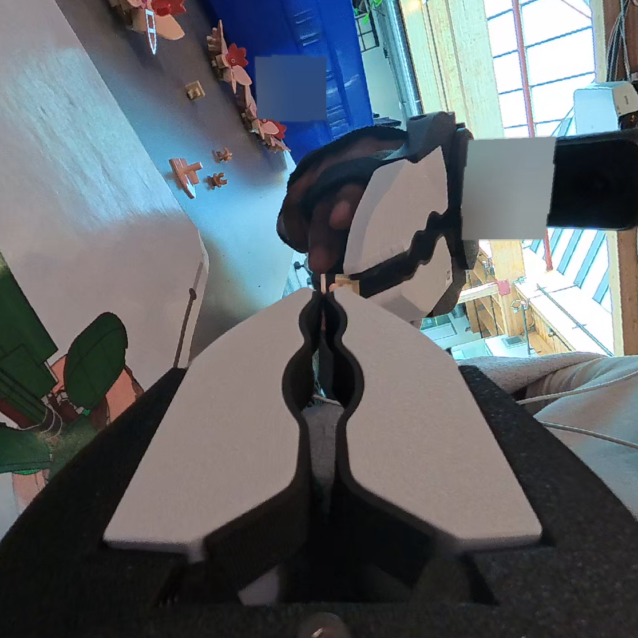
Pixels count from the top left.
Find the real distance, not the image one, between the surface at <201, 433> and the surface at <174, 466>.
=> Around 0.8 centimeters
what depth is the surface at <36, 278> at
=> Around 10.7 centimeters
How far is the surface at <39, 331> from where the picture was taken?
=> Around 10.4 centimeters
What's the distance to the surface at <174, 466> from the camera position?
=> Around 7.5 centimeters
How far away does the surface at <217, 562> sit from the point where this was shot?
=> Around 6.4 centimeters
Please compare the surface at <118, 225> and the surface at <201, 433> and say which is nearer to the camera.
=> The surface at <201, 433>
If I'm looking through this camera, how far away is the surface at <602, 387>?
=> Around 32.9 centimeters
